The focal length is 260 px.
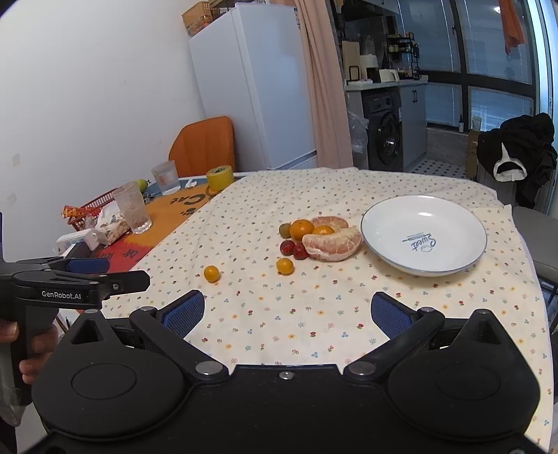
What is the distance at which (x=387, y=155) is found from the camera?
1.907 metres

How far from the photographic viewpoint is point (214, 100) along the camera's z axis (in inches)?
50.03

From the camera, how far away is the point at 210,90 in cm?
124.7

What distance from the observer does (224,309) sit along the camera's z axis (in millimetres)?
347

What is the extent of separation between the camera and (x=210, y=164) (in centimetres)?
130.4

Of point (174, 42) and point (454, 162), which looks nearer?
point (174, 42)

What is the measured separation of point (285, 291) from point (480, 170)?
122.8 cm

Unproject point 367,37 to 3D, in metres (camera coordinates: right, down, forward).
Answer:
(0.839, -2.025, 2.085)

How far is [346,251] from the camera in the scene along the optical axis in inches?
14.90

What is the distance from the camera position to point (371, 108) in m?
1.621

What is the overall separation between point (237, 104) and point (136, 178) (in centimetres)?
69.4

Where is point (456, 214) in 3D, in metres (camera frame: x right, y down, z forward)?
(0.293, -0.028, 0.381)

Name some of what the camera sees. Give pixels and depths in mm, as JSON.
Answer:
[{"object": "empty white bowl", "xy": [423, 206], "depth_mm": 424}]

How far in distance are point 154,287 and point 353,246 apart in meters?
0.343

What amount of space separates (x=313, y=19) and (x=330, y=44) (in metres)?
0.175

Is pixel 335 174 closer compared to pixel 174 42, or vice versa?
pixel 335 174

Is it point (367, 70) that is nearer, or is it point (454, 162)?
point (367, 70)

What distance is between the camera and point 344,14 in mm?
1343
